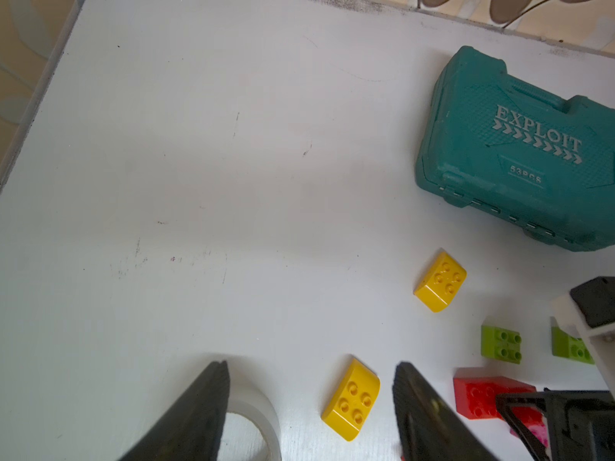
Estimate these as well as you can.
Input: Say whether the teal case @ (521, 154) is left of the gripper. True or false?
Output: false
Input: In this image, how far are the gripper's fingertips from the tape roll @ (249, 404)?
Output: Around 155 mm, I'd say.
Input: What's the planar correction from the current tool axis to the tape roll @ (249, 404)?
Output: Move 52 mm to the left and 130 mm down.
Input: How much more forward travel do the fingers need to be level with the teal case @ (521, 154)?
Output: 247 mm along the approach axis.
